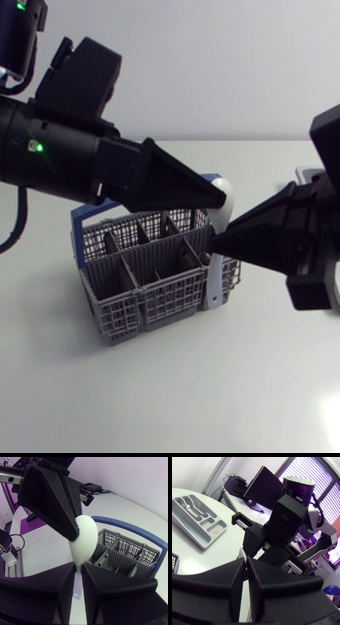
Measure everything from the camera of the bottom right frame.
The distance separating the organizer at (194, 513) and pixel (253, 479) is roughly 81 centimetres.
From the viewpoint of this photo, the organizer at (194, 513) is 56 centimetres away.
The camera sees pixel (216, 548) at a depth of 50 centimetres.
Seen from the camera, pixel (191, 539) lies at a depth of 43 centimetres.
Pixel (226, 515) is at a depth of 81 centimetres.
